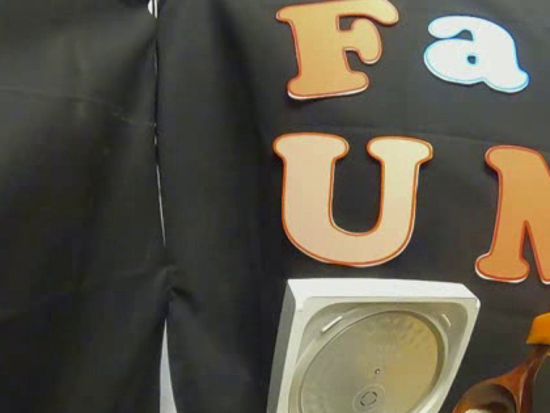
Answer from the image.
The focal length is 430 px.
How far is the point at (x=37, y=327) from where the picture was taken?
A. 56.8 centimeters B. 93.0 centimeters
A. 56.8 centimeters
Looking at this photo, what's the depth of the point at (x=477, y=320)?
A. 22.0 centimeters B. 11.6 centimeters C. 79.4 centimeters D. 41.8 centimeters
C. 79.4 centimeters
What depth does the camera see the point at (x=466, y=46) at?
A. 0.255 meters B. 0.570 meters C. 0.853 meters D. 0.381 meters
C. 0.853 meters
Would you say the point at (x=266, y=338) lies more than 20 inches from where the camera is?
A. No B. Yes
B. Yes
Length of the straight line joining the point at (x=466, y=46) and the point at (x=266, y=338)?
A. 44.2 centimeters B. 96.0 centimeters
B. 96.0 centimeters
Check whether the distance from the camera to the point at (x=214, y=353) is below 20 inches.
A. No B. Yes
A. No
